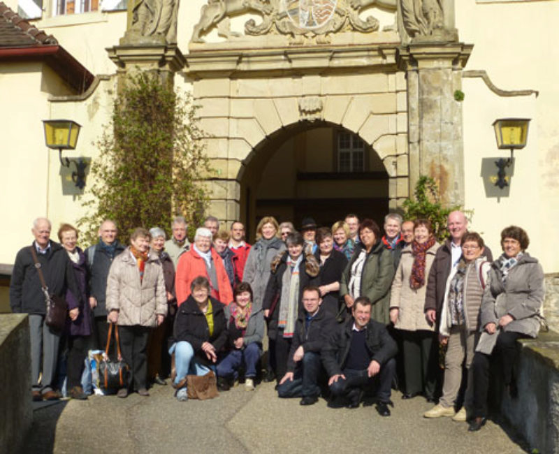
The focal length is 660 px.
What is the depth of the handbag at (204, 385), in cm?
632.0
